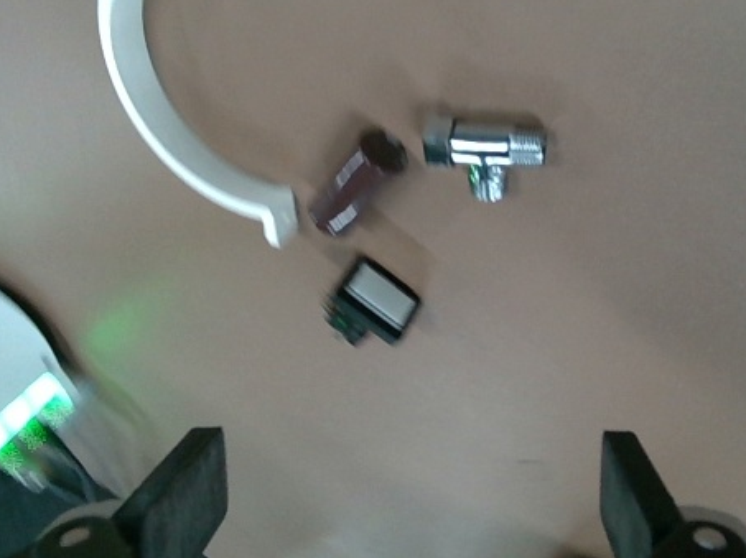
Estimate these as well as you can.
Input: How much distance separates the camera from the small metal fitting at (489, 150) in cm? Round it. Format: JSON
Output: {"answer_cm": 31}
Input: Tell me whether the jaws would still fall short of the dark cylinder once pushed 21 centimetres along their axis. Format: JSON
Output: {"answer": false}
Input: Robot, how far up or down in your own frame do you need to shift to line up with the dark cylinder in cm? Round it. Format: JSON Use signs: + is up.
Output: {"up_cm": 8}
